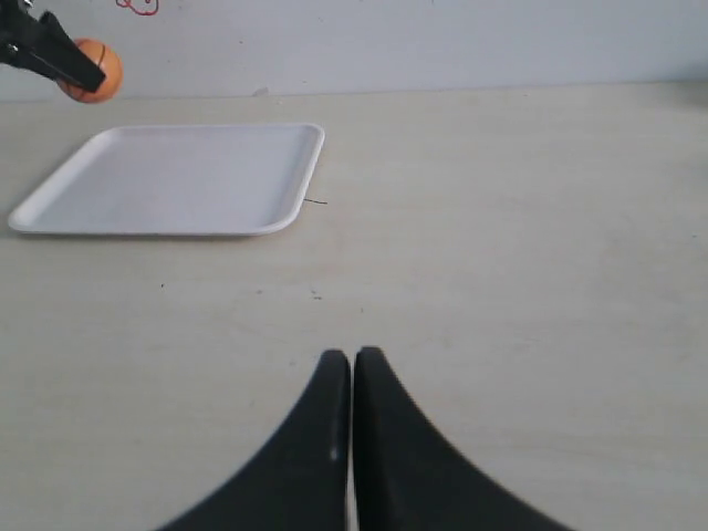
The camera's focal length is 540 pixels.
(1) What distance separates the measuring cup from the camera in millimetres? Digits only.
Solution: No measuring cup visible.
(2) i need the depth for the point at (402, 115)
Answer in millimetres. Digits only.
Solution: 604
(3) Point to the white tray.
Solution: (167, 176)
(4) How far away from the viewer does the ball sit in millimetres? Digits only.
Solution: 449
